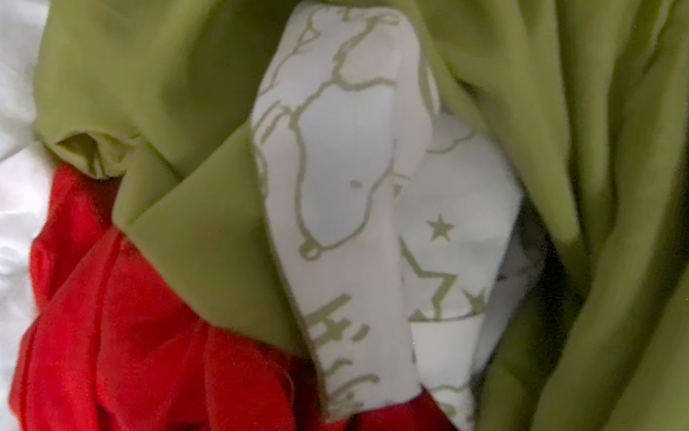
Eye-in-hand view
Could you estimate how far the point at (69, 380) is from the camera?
5.9 inches
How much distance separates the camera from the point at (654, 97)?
6.3 inches
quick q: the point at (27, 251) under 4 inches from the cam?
no
